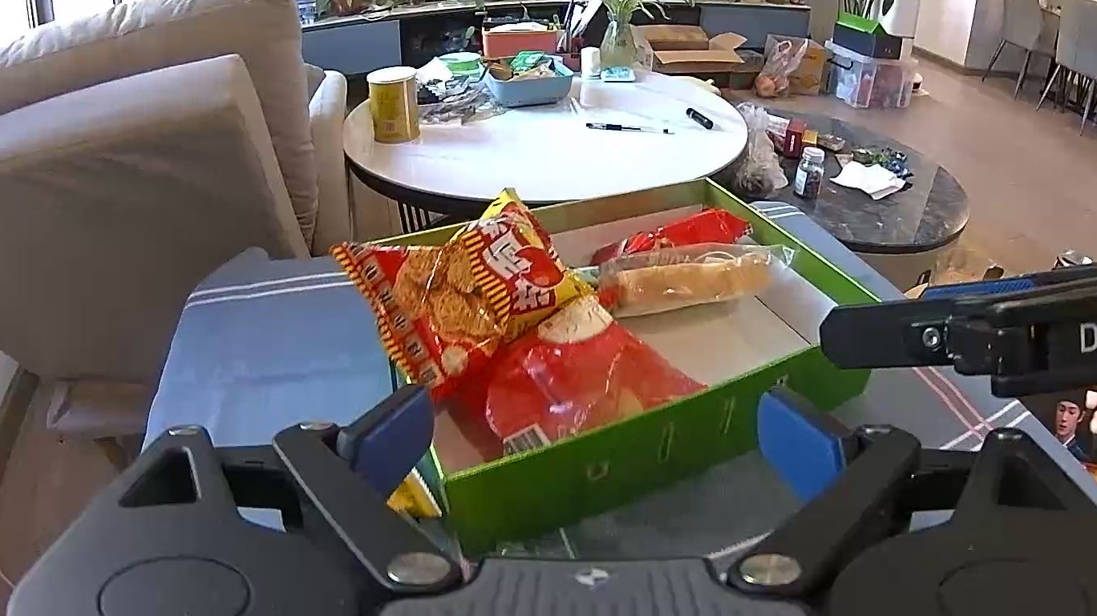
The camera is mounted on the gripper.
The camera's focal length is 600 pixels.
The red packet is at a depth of 41 cm.
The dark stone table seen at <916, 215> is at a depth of 99 cm.
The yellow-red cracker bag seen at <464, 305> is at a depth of 31 cm.
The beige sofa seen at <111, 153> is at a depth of 39 cm.
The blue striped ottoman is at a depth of 38 cm.
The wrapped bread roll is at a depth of 37 cm.
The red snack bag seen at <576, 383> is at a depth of 29 cm.
